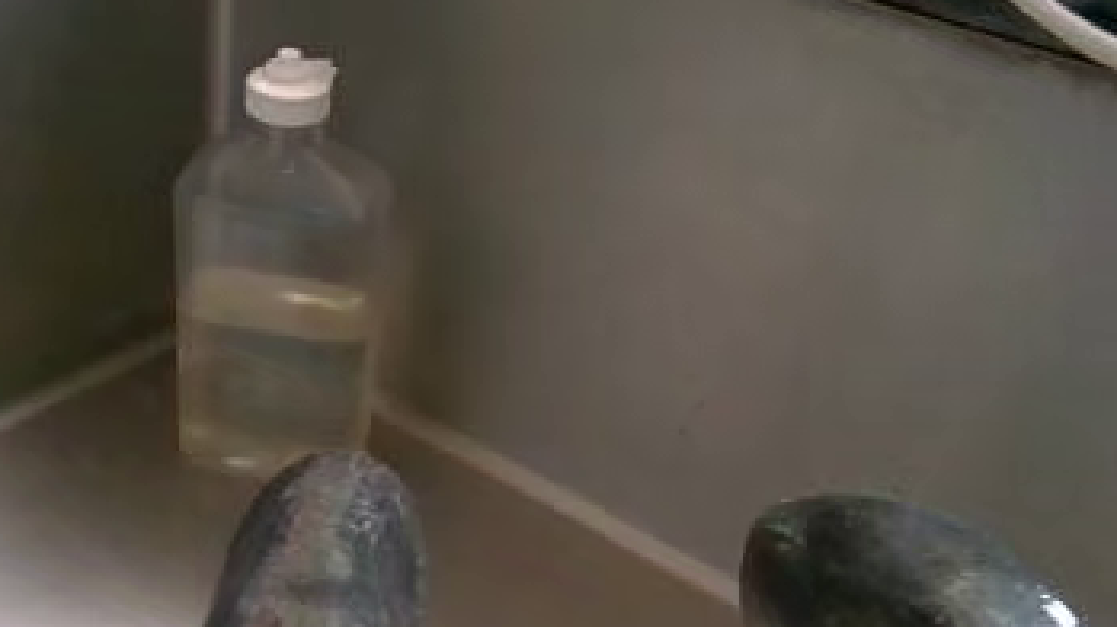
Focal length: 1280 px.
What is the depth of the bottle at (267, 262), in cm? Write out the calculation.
Real span: about 8.3 cm
Edge pixels: (174, 262), (388, 262)
Span in pixels = 388 - 174 = 214 px
Distance from the camera = focal length * real span / span in pixels = 1280 * 8.3 / 214 = 49.6 cm
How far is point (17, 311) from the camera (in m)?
0.518
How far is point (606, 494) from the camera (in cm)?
52.2
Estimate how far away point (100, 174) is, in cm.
51.7
